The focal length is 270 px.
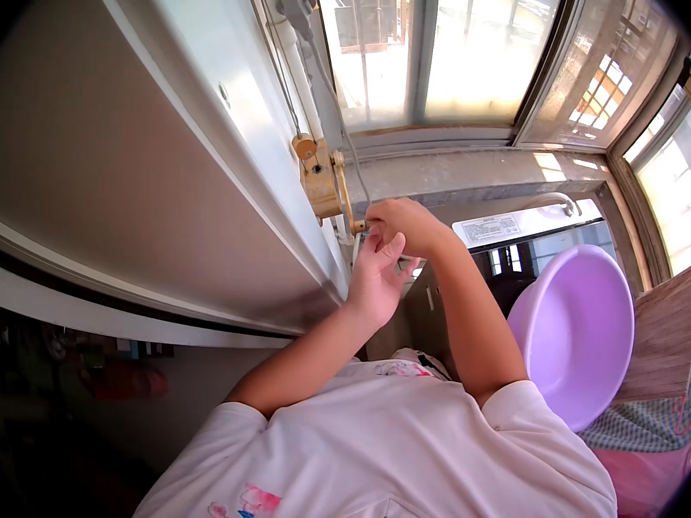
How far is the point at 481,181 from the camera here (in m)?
0.632

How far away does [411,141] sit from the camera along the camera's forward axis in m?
0.613

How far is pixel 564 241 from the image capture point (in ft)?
3.556

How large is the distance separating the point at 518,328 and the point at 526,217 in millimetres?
359

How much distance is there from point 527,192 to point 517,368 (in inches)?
26.60

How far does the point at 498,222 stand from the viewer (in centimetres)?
54.9

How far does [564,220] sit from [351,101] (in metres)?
0.720

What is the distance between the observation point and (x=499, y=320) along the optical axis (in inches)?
10.20

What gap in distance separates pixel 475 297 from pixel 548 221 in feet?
1.649

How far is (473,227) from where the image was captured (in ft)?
1.805

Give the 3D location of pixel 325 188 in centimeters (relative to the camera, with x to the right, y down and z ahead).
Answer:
(-2.3, -8.3, 30.6)

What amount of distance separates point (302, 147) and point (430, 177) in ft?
1.504

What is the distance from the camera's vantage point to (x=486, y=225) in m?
0.551

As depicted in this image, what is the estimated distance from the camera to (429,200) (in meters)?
0.664

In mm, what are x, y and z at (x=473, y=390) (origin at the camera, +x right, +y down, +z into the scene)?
(154, 157, 264)

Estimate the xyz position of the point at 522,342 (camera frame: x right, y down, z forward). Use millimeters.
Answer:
(266, 126, 321)

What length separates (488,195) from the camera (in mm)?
681
